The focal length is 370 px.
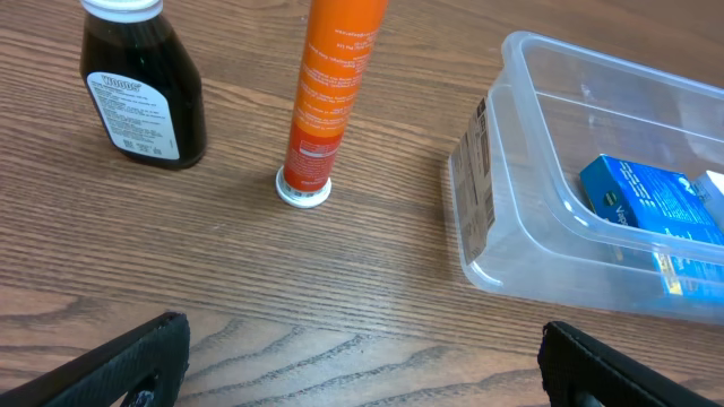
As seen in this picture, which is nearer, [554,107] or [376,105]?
[554,107]

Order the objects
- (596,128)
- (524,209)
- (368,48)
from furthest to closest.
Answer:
(596,128) > (524,209) > (368,48)

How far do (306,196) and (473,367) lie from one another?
13.6cm

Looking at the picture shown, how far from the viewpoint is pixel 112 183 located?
0.662ft

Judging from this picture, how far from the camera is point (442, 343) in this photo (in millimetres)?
205

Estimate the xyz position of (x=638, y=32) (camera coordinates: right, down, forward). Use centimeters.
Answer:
(40.1, -25.2, 53.0)

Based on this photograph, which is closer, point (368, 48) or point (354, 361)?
point (368, 48)

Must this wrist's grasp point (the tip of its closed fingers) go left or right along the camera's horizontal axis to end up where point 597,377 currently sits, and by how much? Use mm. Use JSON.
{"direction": "right", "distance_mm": 48}

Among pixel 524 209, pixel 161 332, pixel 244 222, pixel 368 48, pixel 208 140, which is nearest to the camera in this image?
pixel 161 332

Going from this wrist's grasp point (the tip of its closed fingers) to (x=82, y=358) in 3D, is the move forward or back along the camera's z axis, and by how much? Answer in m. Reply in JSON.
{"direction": "back", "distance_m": 0.028}

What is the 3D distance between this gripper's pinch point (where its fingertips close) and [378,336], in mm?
109

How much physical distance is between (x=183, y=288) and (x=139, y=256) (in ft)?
0.095

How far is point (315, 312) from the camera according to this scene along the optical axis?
19.5 cm

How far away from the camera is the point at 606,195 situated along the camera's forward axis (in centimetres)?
27.4

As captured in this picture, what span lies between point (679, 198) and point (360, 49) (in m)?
0.279

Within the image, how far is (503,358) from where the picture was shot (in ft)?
0.688

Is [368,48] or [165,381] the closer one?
[165,381]

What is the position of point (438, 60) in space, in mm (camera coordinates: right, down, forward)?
(72, -138, 351)

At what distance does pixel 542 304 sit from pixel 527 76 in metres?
0.145

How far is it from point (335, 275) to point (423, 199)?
86 millimetres

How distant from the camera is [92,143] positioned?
8.30 inches

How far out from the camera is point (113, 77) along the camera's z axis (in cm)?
15.7

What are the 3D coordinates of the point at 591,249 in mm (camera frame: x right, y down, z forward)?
(101, 20, 162)

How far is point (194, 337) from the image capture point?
0.568 ft

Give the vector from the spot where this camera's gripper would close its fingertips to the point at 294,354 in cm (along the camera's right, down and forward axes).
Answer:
(-3.3, 4.1, 8.6)

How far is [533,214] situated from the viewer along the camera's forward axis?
16.4 cm

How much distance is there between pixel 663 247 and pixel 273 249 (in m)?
0.184
